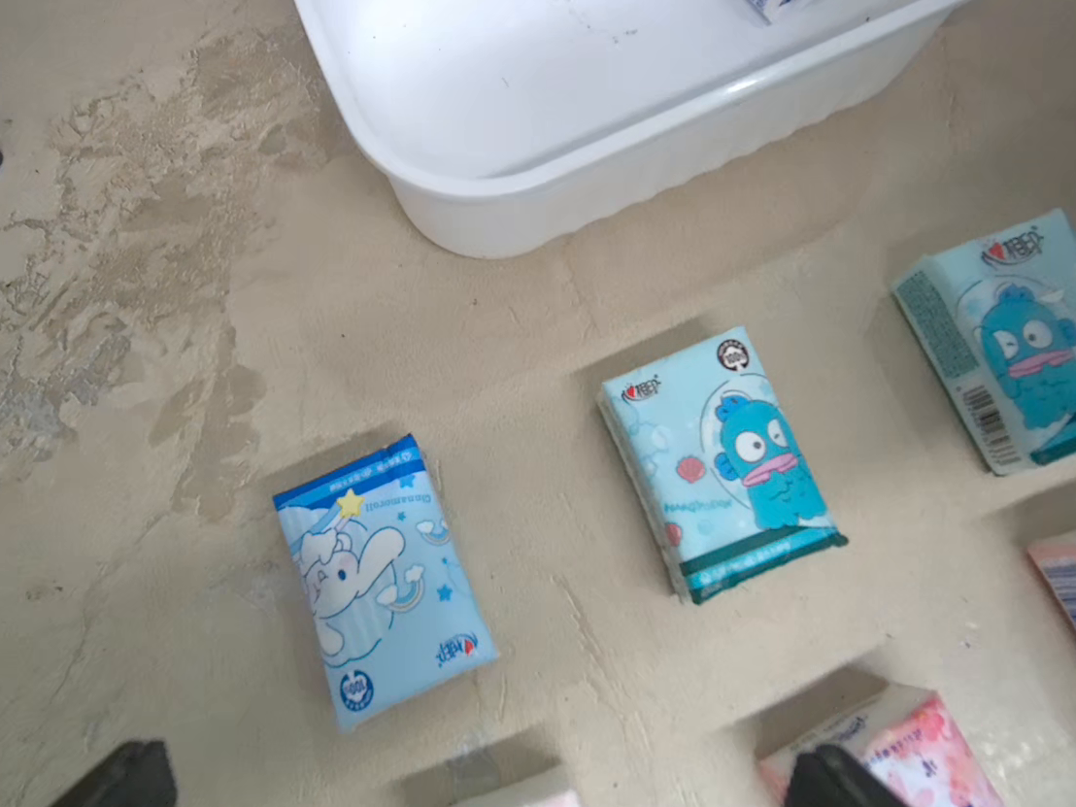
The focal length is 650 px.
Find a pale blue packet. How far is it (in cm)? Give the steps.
Pixel: (401, 631)
Endpoints: (335, 470), (419, 692)
Size in pixels = √((419 − 335)² + (692 − 470)²) = 237 px
Actual size ≈ 7.0 cm
Depth = focal length × actual size ÷ size in pixels = 650 × 7.0 ÷ 237 = 19.2 cm
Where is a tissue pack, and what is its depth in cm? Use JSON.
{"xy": [1055, 381], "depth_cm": 20.5}
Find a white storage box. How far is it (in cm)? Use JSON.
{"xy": [550, 65], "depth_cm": 27.7}
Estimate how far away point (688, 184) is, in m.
0.262
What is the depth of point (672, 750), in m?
0.209
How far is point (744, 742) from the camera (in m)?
0.209
